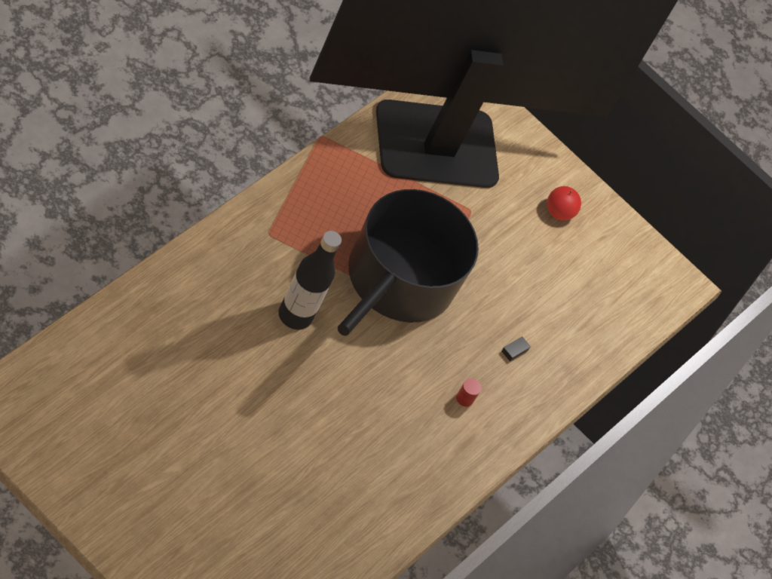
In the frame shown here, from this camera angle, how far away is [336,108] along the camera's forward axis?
5.38 metres

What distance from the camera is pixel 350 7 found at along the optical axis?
3978mm

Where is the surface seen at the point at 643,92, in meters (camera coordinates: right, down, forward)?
(0.475, -0.364, 4.444)

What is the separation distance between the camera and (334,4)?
5.55m

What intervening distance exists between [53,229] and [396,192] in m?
1.14

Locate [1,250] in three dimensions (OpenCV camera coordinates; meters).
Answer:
(-0.785, -0.079, 4.924)

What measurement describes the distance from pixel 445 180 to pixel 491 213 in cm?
10.2

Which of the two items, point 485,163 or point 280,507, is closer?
point 280,507

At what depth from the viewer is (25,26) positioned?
5256mm

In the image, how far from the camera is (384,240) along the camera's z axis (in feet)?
13.69

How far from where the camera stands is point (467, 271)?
161.49 inches

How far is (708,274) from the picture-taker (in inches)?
180.33

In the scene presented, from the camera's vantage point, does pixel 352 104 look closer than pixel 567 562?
No

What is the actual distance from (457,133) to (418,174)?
0.328 feet

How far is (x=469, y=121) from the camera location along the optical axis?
422.6 cm

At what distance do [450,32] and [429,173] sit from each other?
32.0cm

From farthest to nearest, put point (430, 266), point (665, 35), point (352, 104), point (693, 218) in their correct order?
point (665, 35) → point (352, 104) → point (693, 218) → point (430, 266)
